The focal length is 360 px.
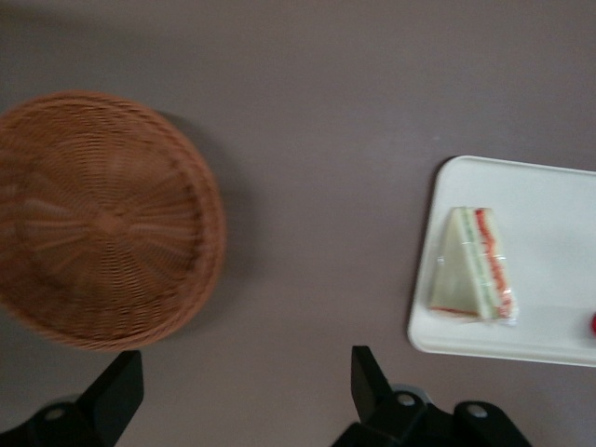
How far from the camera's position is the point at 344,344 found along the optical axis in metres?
0.49

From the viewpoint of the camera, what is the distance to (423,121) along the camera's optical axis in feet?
1.45

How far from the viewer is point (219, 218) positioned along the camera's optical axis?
0.40m

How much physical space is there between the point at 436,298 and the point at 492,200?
146 mm

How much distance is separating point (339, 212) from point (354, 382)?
0.33 meters

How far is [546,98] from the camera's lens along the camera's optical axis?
441mm

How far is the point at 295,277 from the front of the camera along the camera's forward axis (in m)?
0.47

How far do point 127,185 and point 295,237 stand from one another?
0.21 m

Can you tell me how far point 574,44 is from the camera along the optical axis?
16.96 inches

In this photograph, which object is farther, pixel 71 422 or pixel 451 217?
pixel 451 217

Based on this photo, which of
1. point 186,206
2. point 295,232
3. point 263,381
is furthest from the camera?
point 263,381

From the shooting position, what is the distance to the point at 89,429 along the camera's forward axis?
0.10m

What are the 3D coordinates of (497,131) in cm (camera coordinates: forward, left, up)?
(44.7, -24.6, 12.0)

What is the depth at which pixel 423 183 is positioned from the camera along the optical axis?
17.99 inches

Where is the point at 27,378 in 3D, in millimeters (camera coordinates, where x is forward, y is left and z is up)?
(488, 370, -204)

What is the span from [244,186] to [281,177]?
48 mm

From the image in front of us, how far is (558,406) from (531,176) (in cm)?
34.3

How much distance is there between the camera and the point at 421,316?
488mm

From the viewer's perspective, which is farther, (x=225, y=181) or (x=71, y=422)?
(x=225, y=181)

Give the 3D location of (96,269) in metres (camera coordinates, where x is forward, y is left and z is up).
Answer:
(0.447, 0.254, -0.051)

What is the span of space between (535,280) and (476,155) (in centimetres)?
19.1

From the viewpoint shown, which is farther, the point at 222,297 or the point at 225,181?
the point at 222,297

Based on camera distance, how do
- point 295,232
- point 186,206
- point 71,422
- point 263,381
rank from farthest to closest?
point 263,381 → point 295,232 → point 186,206 → point 71,422
